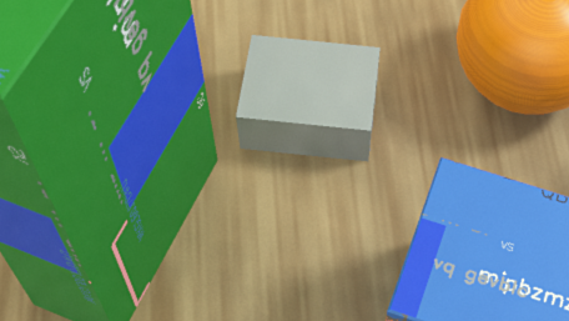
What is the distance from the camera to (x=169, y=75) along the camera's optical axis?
13.69 inches

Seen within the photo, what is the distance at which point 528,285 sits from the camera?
0.331 metres

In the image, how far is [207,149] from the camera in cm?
41.7

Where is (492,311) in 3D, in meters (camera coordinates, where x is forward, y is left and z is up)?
(0.327, -0.067, -0.049)

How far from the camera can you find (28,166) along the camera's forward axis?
283mm

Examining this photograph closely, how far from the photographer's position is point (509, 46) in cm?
39.9

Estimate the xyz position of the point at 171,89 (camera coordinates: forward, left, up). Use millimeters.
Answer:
(355, 39, 25)

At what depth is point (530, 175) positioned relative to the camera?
428mm

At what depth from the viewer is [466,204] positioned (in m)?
0.347

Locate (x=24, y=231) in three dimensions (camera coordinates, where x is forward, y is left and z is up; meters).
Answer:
(0.333, 0.082, -0.022)

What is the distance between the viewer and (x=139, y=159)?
35.0 centimetres

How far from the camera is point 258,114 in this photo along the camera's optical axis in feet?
1.369
